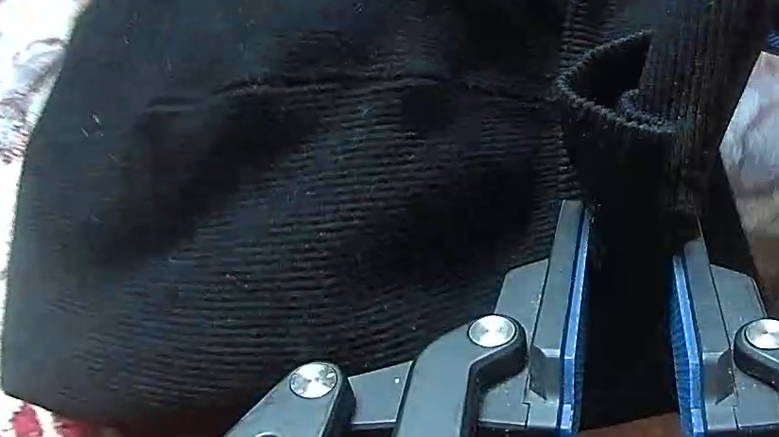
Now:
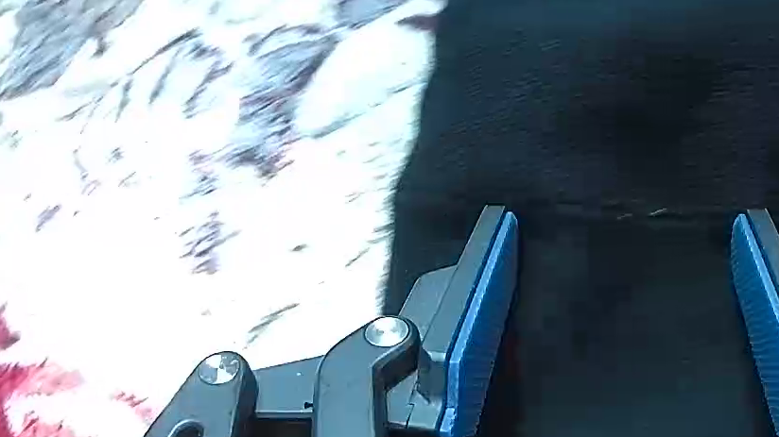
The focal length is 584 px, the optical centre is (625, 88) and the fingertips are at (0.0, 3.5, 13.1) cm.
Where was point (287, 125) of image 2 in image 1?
[23, 120]
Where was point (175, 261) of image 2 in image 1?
out of view
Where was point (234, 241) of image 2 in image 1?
out of view
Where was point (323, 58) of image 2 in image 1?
[53, 63]
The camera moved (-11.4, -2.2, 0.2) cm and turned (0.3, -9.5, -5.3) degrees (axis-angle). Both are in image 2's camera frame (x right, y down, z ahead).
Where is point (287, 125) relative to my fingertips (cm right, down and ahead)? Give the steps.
Match in image 1: (23, 120)
Lens distortion: too large to triangulate
Estimated depth ≈ 19.3 cm
Right of the camera ≈ -12.7 cm
Down from the camera ≈ 1.4 cm
Offset = (right, down, depth) − fingertips = (-12.7, 1.4, 19.3) − (0.0, 3.5, 13.1) = (-12.7, -2.1, 6.2) cm
Would closing now pinch that exact spot? no
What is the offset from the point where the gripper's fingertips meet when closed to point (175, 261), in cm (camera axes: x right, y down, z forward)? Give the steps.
Match in image 1: out of view, so can't triangulate
Estimated depth ≈ 14.8 cm
Right of the camera ≈ -15.3 cm
Down from the camera ≈ 5.9 cm
Offset = (right, down, depth) − fingertips = (-15.3, 5.9, 14.8) − (0.0, 3.5, 13.1) = (-15.3, 2.4, 1.7) cm
Would closing now pinch that exact spot? no
